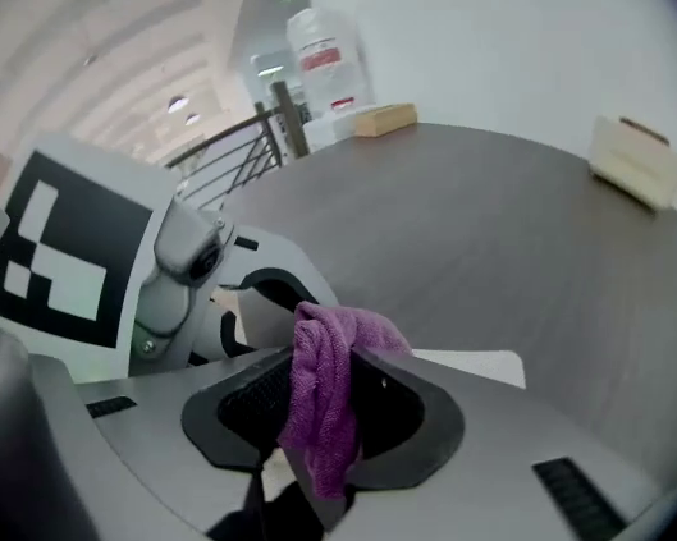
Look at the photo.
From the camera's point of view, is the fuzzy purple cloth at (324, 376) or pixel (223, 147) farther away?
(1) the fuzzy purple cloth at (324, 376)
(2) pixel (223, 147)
2
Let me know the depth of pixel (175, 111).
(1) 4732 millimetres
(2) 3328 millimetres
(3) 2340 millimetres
3
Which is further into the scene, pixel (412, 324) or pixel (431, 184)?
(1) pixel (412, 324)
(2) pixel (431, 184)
2
